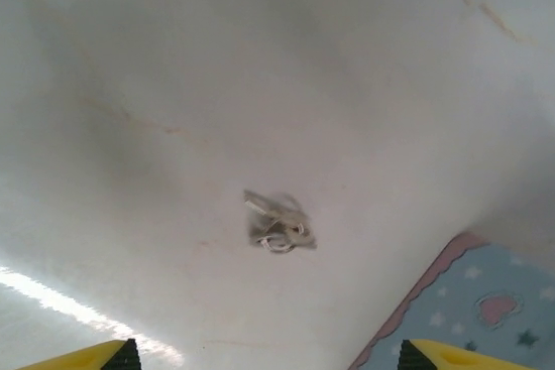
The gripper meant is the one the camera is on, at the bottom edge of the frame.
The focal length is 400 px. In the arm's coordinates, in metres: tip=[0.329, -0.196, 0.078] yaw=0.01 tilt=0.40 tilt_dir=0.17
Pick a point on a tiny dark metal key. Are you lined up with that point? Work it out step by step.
Tiny dark metal key: pixel (278, 222)
Going straight down, the gripper lands at: (200, 249)
Gap right in the picture ≈ 0.030 m
Gap up in the picture ≈ 0.006 m
Picture right, in the arm's axes = (cos(yaw), sin(yaw)) = (cos(0.01), sin(0.01)) = (1.000, 0.010)
Picture up, in the arm's axes = (-sin(yaw), cos(yaw)) = (-0.010, 1.000)
Move = gap right × picture right + gap up × picture up = 0.030 × (1.000, 0.010) + 0.006 × (-0.010, 1.000) = (0.030, 0.006) m
Goal = tip + move = (0.329, -0.196) + (0.030, 0.006) = (0.359, -0.190) m
Length of the move = √(0.030² + 0.006²) = 0.031 m
Lined up (within 0.02 m)? 0.031 ≥ 0.02, so no
